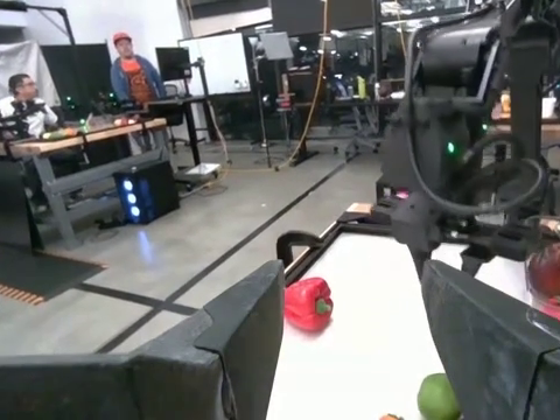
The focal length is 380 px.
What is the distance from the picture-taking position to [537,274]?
1.658 feet

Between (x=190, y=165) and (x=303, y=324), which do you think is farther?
(x=190, y=165)

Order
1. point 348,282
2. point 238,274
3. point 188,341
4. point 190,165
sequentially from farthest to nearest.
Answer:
point 190,165 > point 238,274 > point 348,282 > point 188,341

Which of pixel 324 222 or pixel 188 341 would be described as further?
pixel 324 222

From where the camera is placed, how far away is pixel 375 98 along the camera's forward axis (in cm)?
400.4

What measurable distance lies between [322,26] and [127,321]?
11.407 ft

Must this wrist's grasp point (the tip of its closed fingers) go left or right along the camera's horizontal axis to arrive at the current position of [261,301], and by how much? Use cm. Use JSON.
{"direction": "left", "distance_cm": 2.5}

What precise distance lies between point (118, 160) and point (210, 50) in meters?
1.682

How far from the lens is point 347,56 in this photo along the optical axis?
408.9 cm

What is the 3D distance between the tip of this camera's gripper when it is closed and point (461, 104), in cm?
25.1

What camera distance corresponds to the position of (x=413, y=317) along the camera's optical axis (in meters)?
0.524

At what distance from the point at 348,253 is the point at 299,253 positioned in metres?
0.108

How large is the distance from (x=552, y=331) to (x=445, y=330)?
28 mm

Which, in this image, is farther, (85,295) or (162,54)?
(162,54)

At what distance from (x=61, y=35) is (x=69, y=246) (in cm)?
236.8

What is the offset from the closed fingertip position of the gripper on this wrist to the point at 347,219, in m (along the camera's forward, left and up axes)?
(0.742, -0.133, -0.002)

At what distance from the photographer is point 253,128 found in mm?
4805

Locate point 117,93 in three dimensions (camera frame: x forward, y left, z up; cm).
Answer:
(367.1, 149.7, 107.8)

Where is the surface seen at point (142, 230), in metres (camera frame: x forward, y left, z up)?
(3.266, 1.127, -0.171)

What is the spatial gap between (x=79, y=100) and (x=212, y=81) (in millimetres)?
1330

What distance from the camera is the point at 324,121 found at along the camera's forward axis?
475.3cm

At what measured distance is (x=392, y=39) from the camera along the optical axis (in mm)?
3999

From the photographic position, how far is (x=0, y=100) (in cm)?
331.6

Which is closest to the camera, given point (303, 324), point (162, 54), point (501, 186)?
point (501, 186)

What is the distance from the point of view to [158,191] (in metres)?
3.439

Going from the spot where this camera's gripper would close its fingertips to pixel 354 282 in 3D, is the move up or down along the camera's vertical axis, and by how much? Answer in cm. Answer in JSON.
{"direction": "down", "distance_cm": 10.4}

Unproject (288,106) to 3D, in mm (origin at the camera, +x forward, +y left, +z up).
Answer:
(4198, -108, 1140)
